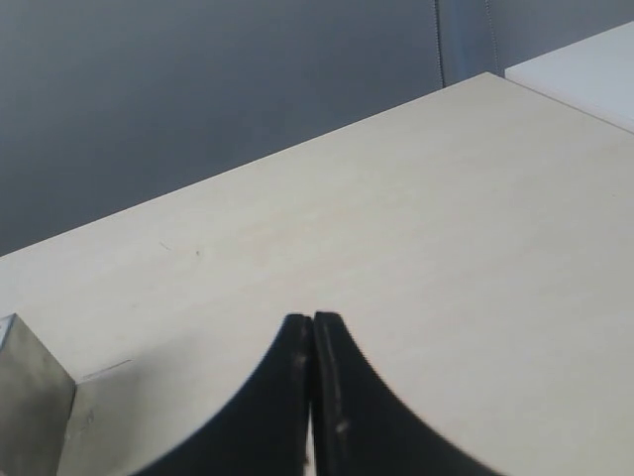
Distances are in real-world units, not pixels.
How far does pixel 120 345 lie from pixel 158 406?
92 mm

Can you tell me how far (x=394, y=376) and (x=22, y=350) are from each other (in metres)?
0.265

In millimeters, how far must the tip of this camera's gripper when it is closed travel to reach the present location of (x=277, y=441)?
54

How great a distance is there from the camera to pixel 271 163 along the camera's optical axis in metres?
0.651

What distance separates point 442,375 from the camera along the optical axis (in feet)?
1.036

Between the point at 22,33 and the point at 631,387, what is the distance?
890 mm

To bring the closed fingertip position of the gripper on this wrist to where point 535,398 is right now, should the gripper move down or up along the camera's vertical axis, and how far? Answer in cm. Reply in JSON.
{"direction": "down", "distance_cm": 7.3}

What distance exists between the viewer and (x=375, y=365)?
0.337 m

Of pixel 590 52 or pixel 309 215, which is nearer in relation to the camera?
pixel 309 215

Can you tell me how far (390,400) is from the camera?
7.9 cm

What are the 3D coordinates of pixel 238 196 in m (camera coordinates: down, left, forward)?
(-0.026, 0.095, 0.600)

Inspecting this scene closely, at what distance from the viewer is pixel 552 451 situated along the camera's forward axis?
0.260 metres

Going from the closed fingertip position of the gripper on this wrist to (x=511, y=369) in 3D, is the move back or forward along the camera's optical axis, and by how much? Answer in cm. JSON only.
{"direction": "forward", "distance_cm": 18.6}

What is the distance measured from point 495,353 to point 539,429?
55mm

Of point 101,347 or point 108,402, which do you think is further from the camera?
point 101,347

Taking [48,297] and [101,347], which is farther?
[48,297]

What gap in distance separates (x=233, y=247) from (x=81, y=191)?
54.8 cm

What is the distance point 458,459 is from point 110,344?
436 mm

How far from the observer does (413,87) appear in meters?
0.913

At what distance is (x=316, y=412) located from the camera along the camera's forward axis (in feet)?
0.330

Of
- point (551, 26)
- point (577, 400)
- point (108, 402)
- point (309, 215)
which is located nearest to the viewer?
point (577, 400)

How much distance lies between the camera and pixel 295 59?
855 mm

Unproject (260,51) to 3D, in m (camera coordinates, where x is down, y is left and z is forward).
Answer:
(-0.286, 0.095, 0.839)

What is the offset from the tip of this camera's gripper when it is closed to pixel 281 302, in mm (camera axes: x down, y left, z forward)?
(41, 29, 298)

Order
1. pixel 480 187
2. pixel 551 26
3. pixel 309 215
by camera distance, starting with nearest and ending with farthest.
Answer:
pixel 480 187 < pixel 309 215 < pixel 551 26

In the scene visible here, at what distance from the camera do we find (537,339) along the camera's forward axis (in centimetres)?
31.8

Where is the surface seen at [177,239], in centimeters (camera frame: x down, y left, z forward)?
(2.4, 15.7, 55.7)
